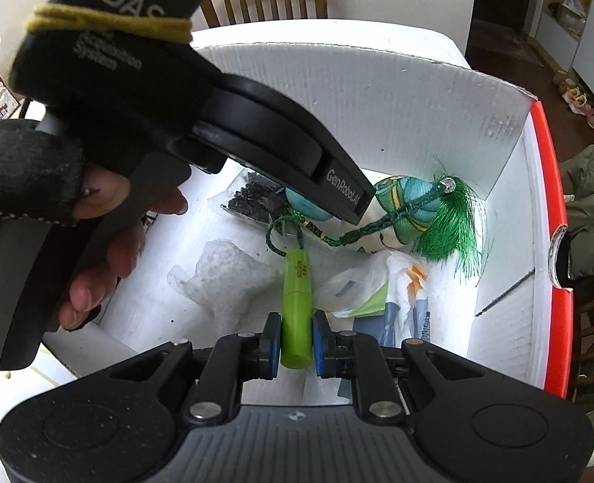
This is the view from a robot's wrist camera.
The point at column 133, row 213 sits 4.1 inches from the camera.
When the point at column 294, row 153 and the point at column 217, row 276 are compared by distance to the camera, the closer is the point at column 294, row 153.
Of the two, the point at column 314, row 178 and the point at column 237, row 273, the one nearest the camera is the point at column 314, row 178.
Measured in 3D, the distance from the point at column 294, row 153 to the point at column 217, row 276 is 5.3 inches.
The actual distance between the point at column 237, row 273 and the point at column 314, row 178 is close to 4.7 inches.
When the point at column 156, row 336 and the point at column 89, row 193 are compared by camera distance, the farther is the point at column 156, row 336.
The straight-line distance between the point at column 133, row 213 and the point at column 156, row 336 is 5.2 inches.
